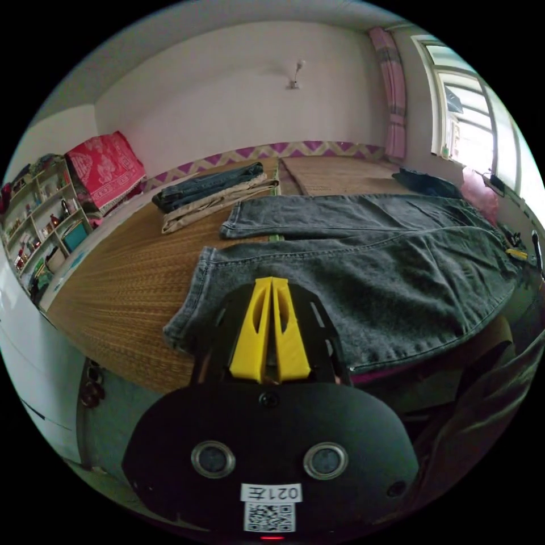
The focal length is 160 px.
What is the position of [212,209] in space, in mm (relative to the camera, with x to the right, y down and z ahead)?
(-190, -203, 434)

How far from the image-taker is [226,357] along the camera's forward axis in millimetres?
66

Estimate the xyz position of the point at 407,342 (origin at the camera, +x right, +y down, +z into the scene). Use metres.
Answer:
(0.165, 0.081, 0.149)

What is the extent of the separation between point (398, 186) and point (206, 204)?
0.894 m

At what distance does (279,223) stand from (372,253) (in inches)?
7.82

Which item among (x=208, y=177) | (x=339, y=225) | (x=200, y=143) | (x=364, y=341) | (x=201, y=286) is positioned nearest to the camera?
(x=364, y=341)

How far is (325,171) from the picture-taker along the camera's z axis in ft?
2.660

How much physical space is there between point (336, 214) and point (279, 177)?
0.549 m

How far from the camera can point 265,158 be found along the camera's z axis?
162.0 cm

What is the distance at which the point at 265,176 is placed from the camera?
575 millimetres

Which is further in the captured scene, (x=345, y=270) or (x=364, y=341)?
(x=345, y=270)

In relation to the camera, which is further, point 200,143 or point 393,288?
point 200,143

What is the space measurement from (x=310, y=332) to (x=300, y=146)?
2245mm

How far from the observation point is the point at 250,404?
0.146 feet

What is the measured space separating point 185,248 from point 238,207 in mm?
179

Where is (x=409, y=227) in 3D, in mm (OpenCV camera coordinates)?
(346, -127, 316)

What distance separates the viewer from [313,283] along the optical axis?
22.0 cm

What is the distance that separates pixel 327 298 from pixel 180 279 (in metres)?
0.238

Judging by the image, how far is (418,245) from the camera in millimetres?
237

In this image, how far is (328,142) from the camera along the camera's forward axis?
1528 millimetres

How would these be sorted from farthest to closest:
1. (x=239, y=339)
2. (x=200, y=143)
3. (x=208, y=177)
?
(x=200, y=143), (x=208, y=177), (x=239, y=339)

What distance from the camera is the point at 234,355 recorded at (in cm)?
6.7

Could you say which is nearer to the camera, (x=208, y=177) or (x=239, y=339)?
(x=239, y=339)
